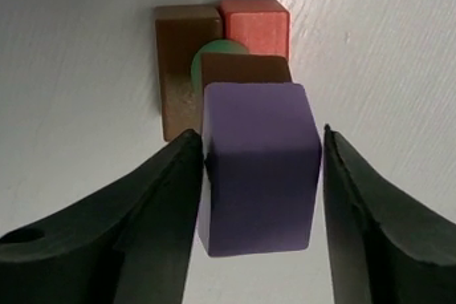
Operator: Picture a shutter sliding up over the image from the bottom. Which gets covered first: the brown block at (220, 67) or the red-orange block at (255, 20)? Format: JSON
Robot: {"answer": "the brown block"}
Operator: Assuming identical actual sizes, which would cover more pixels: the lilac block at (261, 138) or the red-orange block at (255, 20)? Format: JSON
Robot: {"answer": "the lilac block"}
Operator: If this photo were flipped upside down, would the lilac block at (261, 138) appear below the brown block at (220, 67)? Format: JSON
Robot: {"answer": "no"}
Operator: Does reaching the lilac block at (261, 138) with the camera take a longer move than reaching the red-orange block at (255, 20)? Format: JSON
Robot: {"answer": "no"}
